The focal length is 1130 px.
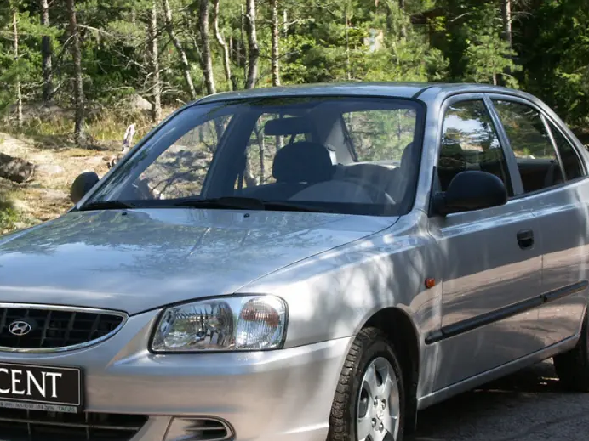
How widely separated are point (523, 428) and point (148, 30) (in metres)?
32.2

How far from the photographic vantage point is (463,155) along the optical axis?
18.3ft

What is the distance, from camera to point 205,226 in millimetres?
4720

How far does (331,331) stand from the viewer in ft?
13.5

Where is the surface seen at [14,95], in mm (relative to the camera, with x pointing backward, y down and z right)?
(-23659, -2614, -5858)

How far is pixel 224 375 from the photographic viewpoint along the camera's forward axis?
381 centimetres

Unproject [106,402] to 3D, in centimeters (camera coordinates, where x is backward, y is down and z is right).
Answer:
(-385, 62, -64)

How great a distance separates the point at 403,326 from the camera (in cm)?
474

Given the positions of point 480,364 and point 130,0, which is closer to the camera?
point 480,364

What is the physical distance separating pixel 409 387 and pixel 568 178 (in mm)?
2281

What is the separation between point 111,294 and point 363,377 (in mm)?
1028

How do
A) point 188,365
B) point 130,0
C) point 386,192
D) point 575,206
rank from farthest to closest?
point 130,0 > point 575,206 > point 386,192 > point 188,365

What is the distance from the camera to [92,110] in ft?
117

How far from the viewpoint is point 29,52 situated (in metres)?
37.3

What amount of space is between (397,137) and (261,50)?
1409 inches

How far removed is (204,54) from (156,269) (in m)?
25.6

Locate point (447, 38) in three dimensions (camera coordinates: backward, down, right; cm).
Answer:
(-4900, -779, 654)

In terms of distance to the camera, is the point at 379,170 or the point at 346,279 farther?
the point at 379,170

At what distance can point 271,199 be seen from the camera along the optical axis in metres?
5.10

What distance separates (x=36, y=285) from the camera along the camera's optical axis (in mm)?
4033

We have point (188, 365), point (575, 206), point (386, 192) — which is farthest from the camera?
point (575, 206)

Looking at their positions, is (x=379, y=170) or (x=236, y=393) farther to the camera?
(x=379, y=170)

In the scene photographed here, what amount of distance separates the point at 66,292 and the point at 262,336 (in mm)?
705
